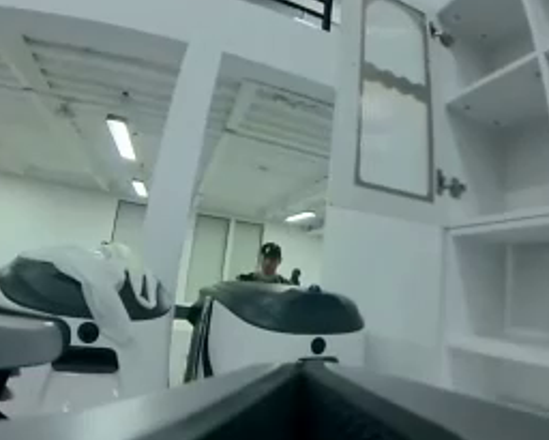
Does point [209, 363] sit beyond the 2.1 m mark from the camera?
No
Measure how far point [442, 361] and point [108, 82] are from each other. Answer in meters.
They're about 3.244 m apart.
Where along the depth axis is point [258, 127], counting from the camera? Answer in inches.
The depth is 122.6 in.
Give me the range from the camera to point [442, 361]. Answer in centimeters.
I'd say 63.0 cm.
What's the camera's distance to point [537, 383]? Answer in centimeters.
The depth is 58.0 cm.
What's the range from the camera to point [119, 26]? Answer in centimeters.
The camera is 164.8 cm from point [119, 26].
